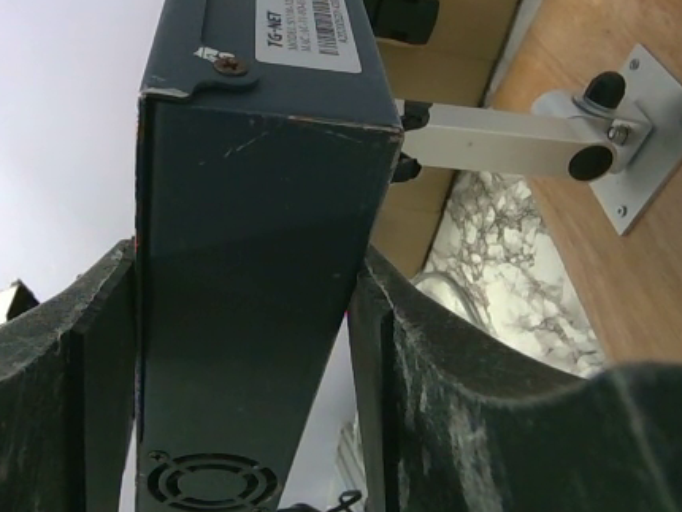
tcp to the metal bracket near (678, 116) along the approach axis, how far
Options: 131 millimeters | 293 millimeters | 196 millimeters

196 millimeters

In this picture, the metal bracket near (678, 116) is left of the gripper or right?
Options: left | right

right

